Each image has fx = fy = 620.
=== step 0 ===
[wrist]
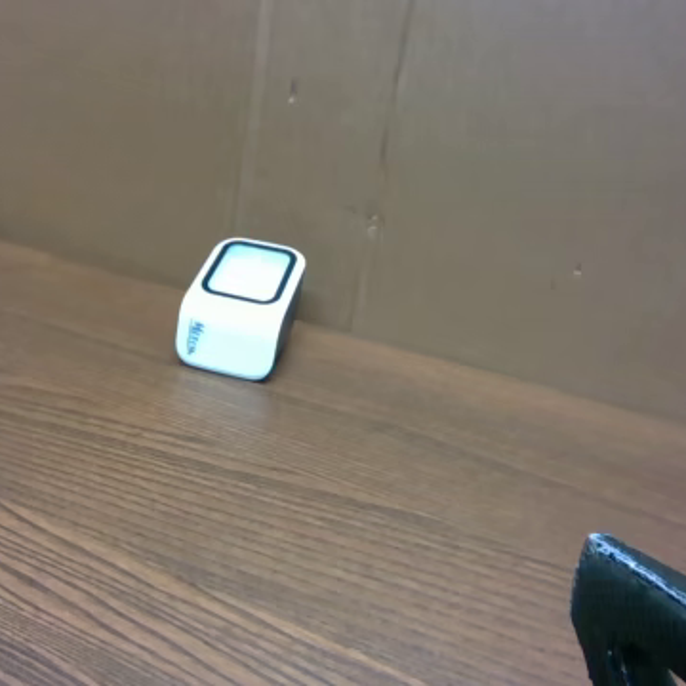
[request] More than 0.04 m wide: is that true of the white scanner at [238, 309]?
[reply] Yes
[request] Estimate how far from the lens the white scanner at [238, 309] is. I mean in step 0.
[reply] Roughly 0.523 m
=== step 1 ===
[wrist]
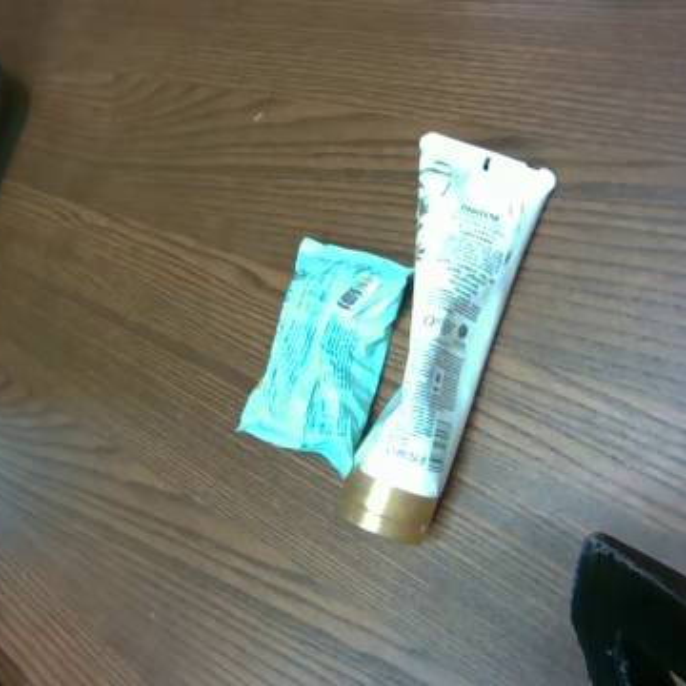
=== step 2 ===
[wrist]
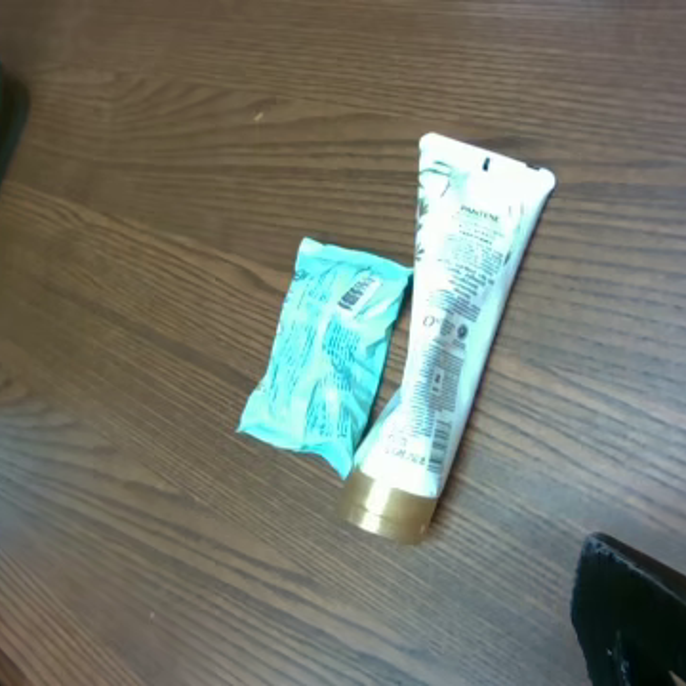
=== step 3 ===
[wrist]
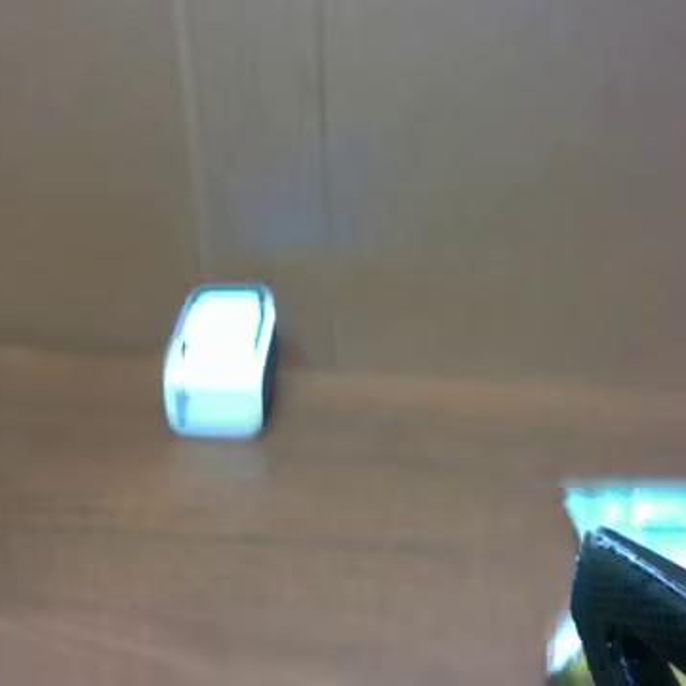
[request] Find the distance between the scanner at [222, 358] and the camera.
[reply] Roughly 0.545 m
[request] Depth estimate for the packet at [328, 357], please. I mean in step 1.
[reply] Roughly 0.351 m
